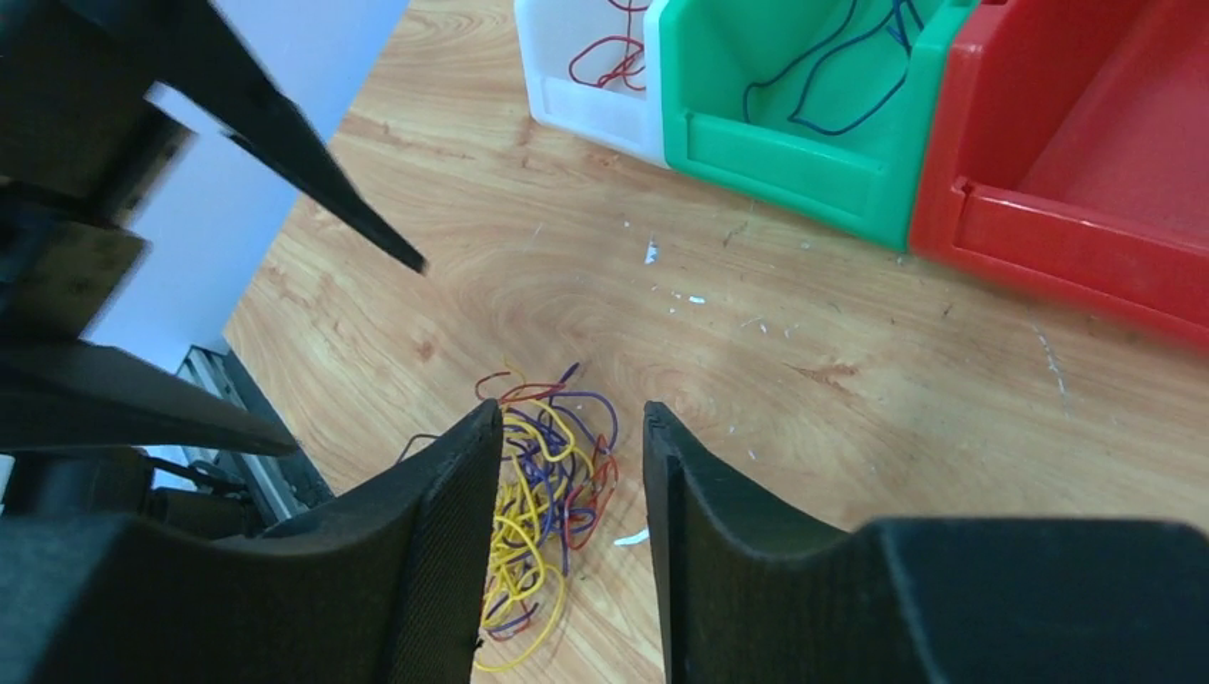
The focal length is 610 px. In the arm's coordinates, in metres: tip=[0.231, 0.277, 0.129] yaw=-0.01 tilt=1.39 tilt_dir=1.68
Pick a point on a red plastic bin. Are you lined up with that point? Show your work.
Red plastic bin: at (1101, 141)
Going straight down, the gripper lands at: (763, 508)
Offset right in the picture: about 0.139 m
Offset up in the picture: about 0.104 m
Picture right, in the arm's axes = (cos(yaw), sin(yaw)) = (cos(-0.01), sin(-0.01)) = (1.000, -0.010)
Picture up, in the arm's axes = (-sin(yaw), cos(yaw)) = (0.010, 1.000)
Move = offset right * picture right + offset up * picture up = 0.139 * (1.000, -0.010) + 0.104 * (0.010, 1.000) = (0.140, 0.103) m
Target = tip + move = (0.231, 0.277) + (0.140, 0.103) = (0.371, 0.380) m
Length of the move = sqrt(0.140^2 + 0.103^2) = 0.174 m
Lined up (within 0.02 m)? 0.174 >= 0.02, so no
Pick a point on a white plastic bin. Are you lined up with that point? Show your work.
White plastic bin: at (610, 114)
Going straight down, the gripper lands at: (763, 508)
Offset right in the picture: about -0.036 m
Offset up in the picture: about 0.194 m
Picture right, in the arm's axes = (cos(yaw), sin(yaw)) = (cos(-0.01), sin(-0.01)) = (1.000, -0.010)
Picture up, in the arm's axes = (-sin(yaw), cos(yaw)) = (0.010, 1.000)
Move = offset right * picture right + offset up * picture up = -0.036 * (1.000, -0.010) + 0.194 * (0.010, 1.000) = (-0.034, 0.194) m
Target = tip + move = (0.231, 0.277) + (-0.034, 0.194) = (0.197, 0.471) m
Length of the move = sqrt((-0.034)^2 + 0.194^2) = 0.197 m
Lined up (within 0.02 m)? 0.197 >= 0.02, so no
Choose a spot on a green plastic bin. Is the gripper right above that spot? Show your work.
Green plastic bin: at (841, 177)
Going straight down, the gripper lands at: (763, 508)
Offset right in the picture: about 0.062 m
Offset up in the picture: about 0.100 m
Picture right, in the arm's axes = (cos(yaw), sin(yaw)) = (cos(-0.01), sin(-0.01)) = (1.000, -0.010)
Picture up, in the arm's axes = (-sin(yaw), cos(yaw)) = (0.010, 1.000)
Move = offset right * picture right + offset up * picture up = 0.062 * (1.000, -0.010) + 0.100 * (0.010, 1.000) = (0.063, 0.099) m
Target = tip + move = (0.231, 0.277) + (0.063, 0.099) = (0.294, 0.376) m
Length of the move = sqrt(0.063^2 + 0.099^2) = 0.117 m
Lined up (within 0.02 m)? 0.117 >= 0.02, so no
